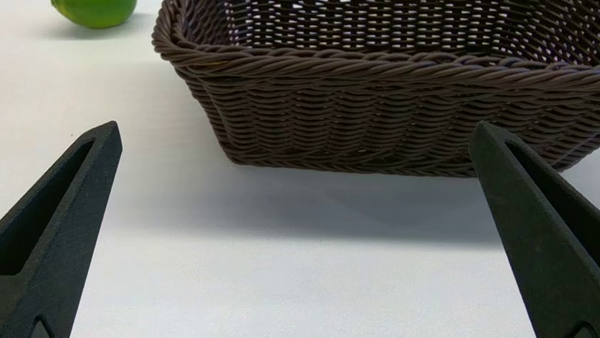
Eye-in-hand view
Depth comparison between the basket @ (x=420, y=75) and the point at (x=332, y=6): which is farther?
the point at (x=332, y=6)

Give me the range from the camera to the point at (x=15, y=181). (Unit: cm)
about 32 centimeters

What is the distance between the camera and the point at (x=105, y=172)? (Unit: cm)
about 11 centimeters

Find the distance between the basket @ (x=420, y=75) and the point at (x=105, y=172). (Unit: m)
about 0.17 meters

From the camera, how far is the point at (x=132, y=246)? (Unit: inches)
about 11 inches

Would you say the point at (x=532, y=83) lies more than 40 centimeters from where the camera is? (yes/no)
no

